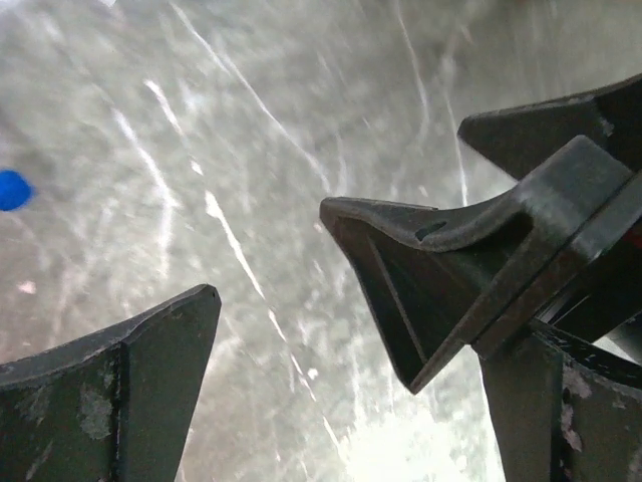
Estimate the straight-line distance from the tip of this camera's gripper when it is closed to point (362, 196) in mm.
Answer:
225

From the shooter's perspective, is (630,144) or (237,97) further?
(237,97)

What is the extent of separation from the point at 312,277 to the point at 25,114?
0.294 meters

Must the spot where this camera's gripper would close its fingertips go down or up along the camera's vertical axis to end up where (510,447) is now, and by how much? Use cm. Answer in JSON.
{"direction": "down", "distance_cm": 3.4}

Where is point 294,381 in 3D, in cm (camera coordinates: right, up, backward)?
(-2.1, -11.7, -36.5)

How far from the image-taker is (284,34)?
0.381 m

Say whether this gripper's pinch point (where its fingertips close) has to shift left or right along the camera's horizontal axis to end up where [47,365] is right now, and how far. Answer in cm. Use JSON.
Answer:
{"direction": "left", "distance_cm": 5.8}

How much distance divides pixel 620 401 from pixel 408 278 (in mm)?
88

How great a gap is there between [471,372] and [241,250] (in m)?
0.218

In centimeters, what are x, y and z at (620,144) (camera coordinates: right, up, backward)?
(11.9, 3.8, -16.1)

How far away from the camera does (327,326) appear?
364mm

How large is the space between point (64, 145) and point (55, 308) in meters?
0.143

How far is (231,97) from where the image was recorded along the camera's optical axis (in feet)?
1.260

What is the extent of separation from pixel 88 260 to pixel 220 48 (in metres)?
0.217

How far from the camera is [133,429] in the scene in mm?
99

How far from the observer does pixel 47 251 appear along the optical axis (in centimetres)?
39.8

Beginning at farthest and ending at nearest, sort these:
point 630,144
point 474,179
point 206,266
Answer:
point 206,266, point 474,179, point 630,144

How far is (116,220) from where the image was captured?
1.285 feet

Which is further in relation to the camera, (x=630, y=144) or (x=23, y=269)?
(x=23, y=269)

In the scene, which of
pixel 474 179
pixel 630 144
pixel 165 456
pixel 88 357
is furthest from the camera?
pixel 474 179

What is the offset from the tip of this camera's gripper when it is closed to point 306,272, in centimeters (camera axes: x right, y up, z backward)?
(-1.9, -0.8, -21.9)

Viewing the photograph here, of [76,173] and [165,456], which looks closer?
[165,456]

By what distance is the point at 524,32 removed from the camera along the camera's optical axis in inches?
13.98

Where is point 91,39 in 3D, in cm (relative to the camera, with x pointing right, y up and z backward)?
(-20.2, 17.9, -40.3)

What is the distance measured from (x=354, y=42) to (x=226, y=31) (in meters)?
0.113

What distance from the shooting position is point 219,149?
0.383 meters

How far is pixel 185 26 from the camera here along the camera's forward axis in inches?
15.45
